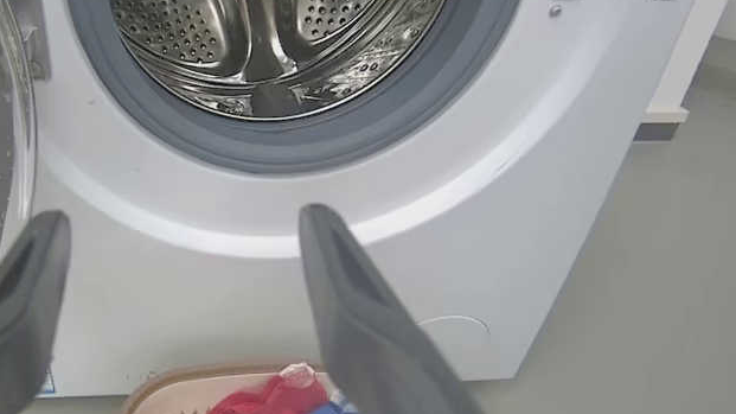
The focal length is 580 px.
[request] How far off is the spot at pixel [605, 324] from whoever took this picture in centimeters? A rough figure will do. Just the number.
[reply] 91
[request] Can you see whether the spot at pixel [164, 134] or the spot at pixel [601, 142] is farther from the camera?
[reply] spot at pixel [601, 142]
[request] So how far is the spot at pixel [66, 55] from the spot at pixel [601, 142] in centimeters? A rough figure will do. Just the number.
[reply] 46
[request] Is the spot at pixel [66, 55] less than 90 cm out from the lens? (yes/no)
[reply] yes
